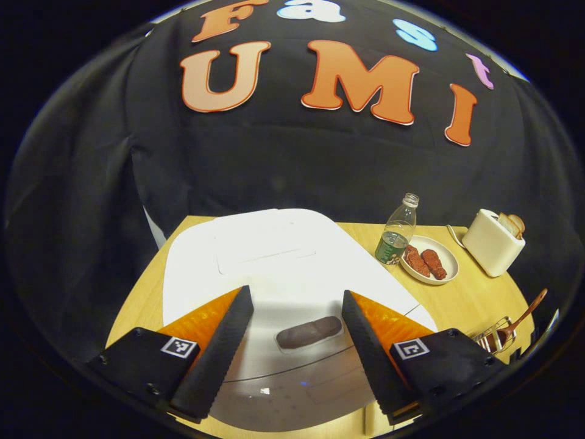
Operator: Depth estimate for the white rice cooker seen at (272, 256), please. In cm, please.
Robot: 20.7 centimeters.
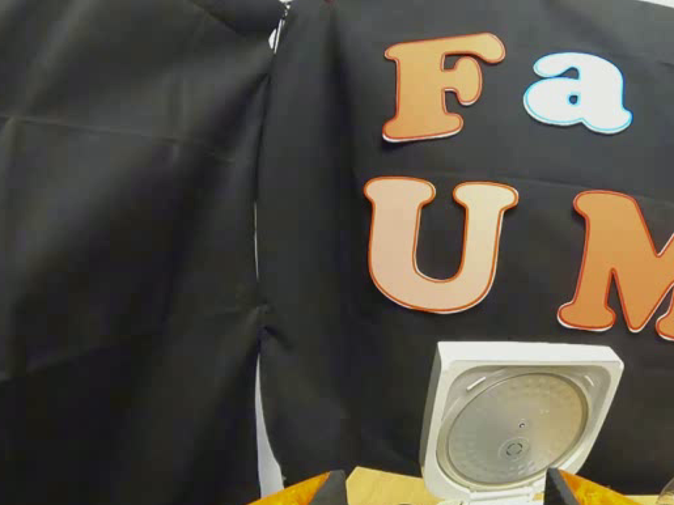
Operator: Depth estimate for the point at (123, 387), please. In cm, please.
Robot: 66.1 centimeters.
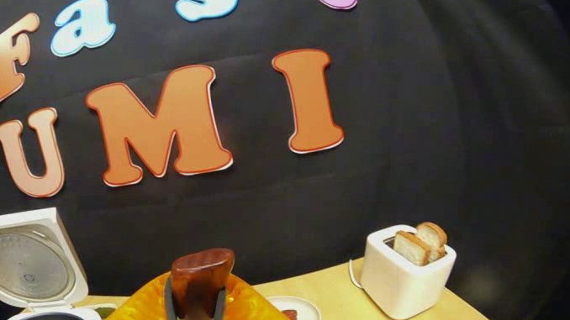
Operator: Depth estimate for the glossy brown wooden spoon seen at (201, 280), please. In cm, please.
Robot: 9.5 centimeters.
